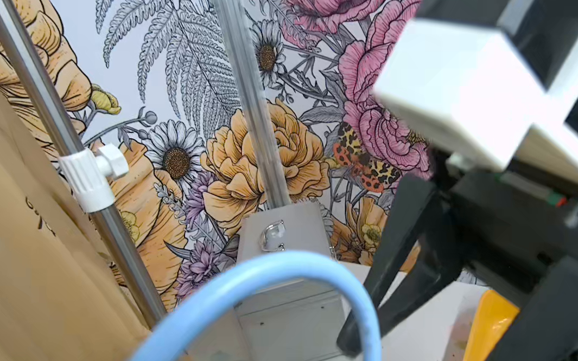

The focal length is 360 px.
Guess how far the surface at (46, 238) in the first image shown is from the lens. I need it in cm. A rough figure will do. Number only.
34
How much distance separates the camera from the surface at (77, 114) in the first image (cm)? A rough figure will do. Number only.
59
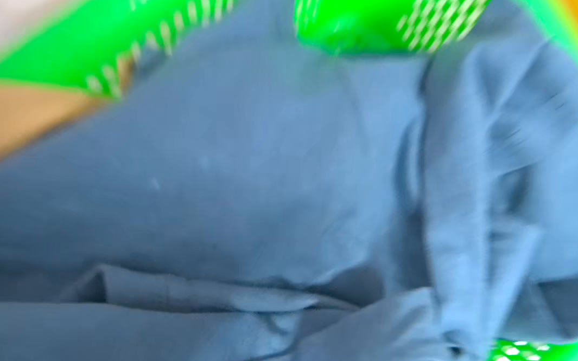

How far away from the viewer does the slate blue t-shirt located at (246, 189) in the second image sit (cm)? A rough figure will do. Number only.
15
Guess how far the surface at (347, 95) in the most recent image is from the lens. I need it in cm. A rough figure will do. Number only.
15
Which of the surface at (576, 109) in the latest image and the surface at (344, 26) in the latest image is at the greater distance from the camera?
surface at (344, 26) in the latest image
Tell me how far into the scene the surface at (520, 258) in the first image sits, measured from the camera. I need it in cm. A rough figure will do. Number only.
14
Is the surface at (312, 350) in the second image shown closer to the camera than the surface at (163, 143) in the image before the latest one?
Yes
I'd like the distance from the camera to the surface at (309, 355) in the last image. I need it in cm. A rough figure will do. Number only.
14
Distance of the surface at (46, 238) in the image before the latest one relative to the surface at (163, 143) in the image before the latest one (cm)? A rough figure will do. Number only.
37
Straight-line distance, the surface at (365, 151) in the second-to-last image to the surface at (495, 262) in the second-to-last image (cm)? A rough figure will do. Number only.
59
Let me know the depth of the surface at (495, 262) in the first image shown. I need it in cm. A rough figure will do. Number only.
15
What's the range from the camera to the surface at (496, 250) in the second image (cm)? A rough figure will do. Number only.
15
